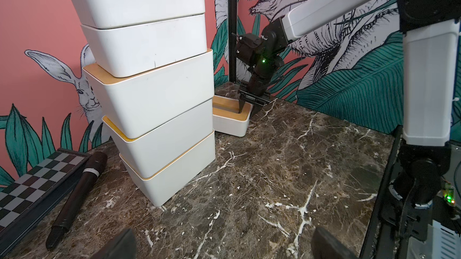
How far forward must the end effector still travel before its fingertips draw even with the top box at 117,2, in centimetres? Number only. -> 20.4
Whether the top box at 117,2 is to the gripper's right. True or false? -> False
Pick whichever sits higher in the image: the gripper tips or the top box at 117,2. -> The top box at 117,2
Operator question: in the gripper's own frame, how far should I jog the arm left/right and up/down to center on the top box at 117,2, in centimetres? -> 12.7 left, then 12.4 up
